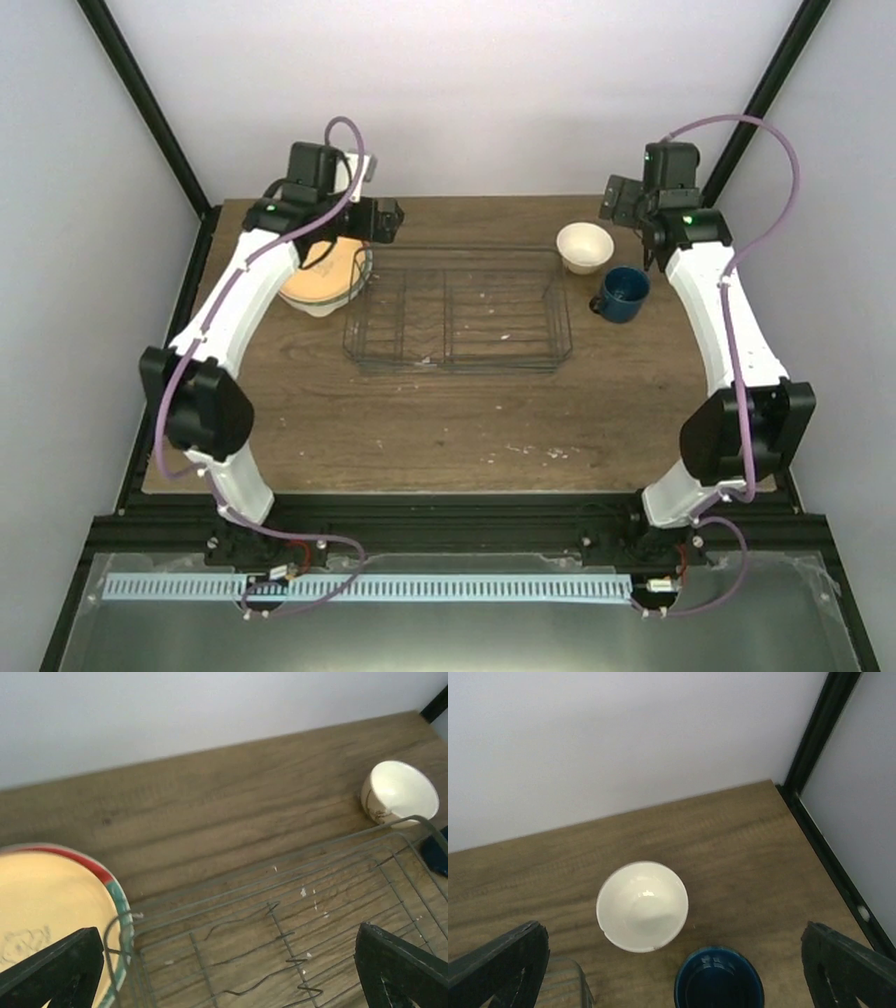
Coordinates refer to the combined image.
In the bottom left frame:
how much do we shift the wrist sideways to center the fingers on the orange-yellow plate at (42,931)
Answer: It's 19.9 centimeters left.
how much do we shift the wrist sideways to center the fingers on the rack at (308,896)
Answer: It's 11.8 centimeters right.
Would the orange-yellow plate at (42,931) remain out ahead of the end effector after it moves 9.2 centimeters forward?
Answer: yes
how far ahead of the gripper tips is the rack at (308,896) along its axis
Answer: About 25.8 centimeters, forward only.
